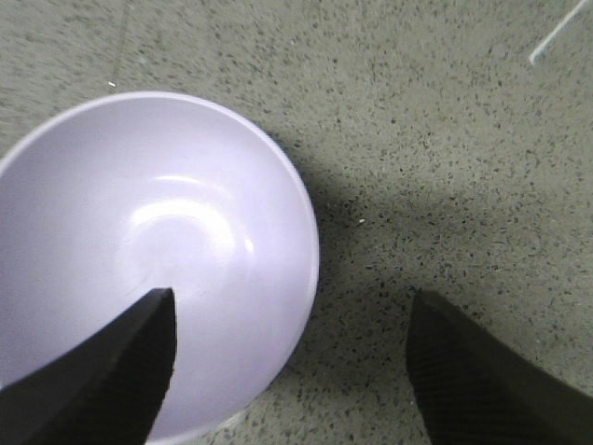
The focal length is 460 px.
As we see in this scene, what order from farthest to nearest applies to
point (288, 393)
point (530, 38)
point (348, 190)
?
point (530, 38) → point (348, 190) → point (288, 393)

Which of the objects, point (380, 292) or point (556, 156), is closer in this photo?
point (380, 292)

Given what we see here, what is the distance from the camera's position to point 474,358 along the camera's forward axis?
8.6cm

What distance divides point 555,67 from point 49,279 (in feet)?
0.950

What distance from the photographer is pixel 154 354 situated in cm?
9.7

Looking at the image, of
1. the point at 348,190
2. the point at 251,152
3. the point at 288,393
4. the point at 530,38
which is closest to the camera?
the point at 251,152

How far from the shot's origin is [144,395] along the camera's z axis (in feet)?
0.306

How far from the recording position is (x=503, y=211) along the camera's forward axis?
0.816ft

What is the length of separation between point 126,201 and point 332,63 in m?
0.136

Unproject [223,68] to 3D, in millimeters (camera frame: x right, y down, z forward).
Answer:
(-41, -86, 257)

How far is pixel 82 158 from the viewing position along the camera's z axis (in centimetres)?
20.4

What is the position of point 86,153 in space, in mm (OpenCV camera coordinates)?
(-93, -31, 204)

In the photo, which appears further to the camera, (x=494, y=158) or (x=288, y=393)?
(x=494, y=158)

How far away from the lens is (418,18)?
27.2 centimetres

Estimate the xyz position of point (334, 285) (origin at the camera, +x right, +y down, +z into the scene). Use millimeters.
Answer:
(19, 32, 236)

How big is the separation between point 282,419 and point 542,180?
0.185 metres

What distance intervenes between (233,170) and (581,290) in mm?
188

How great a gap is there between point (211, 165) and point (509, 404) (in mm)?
171

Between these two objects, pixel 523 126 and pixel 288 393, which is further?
pixel 523 126

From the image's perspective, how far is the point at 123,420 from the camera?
8.3 centimetres

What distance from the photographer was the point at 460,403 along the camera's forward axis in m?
0.088

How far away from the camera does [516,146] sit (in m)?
0.257

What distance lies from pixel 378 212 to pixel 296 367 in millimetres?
89
